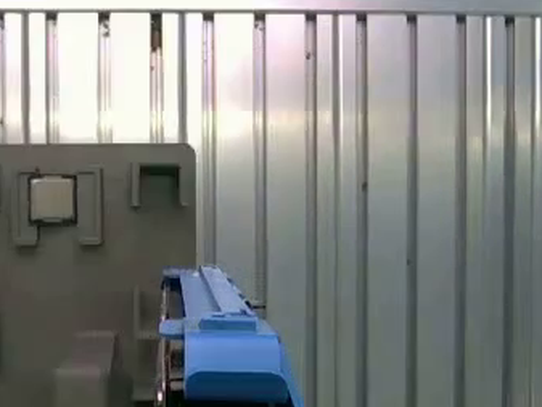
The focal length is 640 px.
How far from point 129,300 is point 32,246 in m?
0.083

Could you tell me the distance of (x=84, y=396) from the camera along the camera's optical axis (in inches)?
13.10

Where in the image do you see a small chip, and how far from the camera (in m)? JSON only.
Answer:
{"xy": [49, 198], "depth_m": 0.451}

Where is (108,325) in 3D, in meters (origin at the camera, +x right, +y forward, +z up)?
(-0.123, 0.470, -0.093)

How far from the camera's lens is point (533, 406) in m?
0.547

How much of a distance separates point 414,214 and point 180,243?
0.187m

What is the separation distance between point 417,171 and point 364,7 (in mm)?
135

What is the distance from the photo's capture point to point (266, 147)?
1.653ft

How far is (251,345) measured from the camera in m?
0.112

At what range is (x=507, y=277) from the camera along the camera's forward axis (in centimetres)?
54.2

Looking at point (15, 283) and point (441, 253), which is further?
point (441, 253)

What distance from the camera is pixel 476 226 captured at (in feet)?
1.761

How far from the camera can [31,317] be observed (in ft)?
1.503

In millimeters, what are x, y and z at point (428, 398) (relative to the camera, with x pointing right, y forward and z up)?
(124, 529, -156)

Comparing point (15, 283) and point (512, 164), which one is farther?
point (512, 164)

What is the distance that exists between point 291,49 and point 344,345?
236mm

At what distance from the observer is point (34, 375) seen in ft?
1.507
